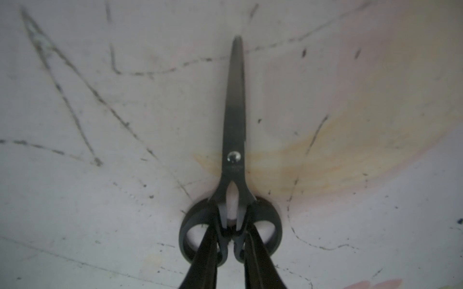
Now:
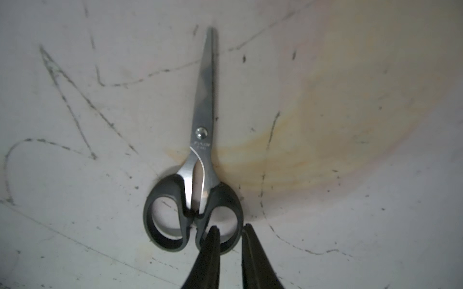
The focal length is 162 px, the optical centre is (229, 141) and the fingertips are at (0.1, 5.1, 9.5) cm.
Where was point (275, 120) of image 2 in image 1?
[321, 124]
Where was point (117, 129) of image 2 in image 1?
[133, 130]
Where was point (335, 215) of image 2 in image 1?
[354, 215]
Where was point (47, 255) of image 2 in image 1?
[25, 276]
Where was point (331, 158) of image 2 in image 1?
[365, 163]
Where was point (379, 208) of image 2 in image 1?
[392, 207]
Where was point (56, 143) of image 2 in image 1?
[43, 146]
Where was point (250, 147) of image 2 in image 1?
[290, 152]
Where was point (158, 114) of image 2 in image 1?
[189, 113]
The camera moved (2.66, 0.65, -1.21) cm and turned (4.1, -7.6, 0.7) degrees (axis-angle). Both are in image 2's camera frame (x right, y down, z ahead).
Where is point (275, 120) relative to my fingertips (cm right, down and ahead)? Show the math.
In image 1: (321, 124)
Lens distortion: small
Corrected for the turn = (321, 124) rotated by (-4.1, 7.6, -0.7) degrees = (351, 133)
Shift in x = 351 − 275 = 76 px
Pixels from centre = 351 − 229 = 122 px
Depth = (focal length × move right − pixels from centre × move ahead) / shift = (162 × 2.66 − 122 × (-1.21)) / 76 = (430.92 − (-147.62)) / 76 = 578.54 / 76 = 7.6 cm
Right of the camera = (x − centre x) × depth / focal length = (275 − 229) × 7.6 / 162 = 2.2 cm
Down from the camera = (y − centre y) × depth / focal length = (120 − 141) × 7.6 / 162 = -1.0 cm
From the fingertips = (right, down, depth) − fingertips = (2.2, -1.0, 7.6) − (0.1, 5.1, 9.5) = (2.1, -6.1, -1.9) cm
Would closing now pinch that exact spot? no
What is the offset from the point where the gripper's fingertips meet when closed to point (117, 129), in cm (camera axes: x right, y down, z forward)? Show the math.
In image 1: (133, 130)
Lens distortion: small
Corrected for the turn = (133, 130) rotated by (-4.1, 7.6, -0.7) degrees = (160, 143)
Shift in x = 160 − 117 = 43 px
Pixels from centre = 160 − 229 = -69 px
Depth = (focal length × move right − pixels from centre × move ahead) / shift = (162 × 2.66 − (-69) × (-1.21)) / 43 = (430.92 − 83.49) / 43 = 347.43 / 43 = 8.1 cm
Right of the camera = (x − centre x) × depth / focal length = (117 − 229) × 8.1 / 162 = -5.6 cm
Down from the camera = (y − centre y) × depth / focal length = (129 − 141) × 8.1 / 162 = -0.6 cm
From the fingertips = (right, down, depth) − fingertips = (-5.6, -0.6, 8.1) − (0.1, 5.1, 9.5) = (-5.7, -5.7, -1.4) cm
Would closing now pinch that exact spot? no
